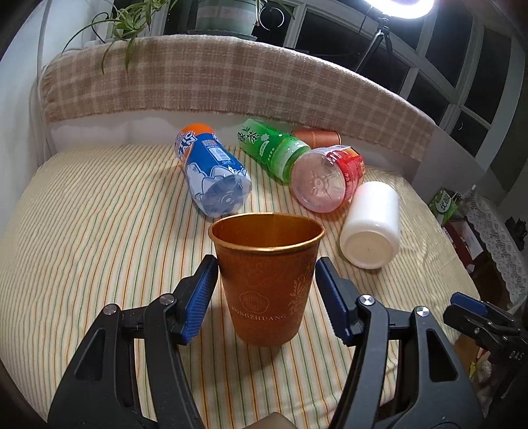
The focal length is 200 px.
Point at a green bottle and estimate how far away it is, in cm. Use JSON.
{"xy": [276, 149], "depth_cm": 28.0}
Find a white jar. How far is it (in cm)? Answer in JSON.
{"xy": [369, 240], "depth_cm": 19.2}
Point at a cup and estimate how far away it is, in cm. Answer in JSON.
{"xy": [266, 253], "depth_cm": 9.7}
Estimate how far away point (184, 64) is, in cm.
23.9
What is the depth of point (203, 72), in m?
0.258
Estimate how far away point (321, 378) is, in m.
0.123
